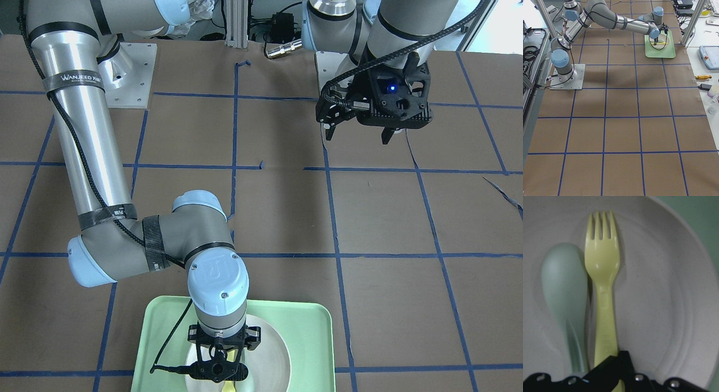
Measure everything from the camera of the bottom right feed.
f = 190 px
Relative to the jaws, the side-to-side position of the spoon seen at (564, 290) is 1.6 in to the left.
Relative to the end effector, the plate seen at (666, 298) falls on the right.
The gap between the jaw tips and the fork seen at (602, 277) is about 2.9 in.
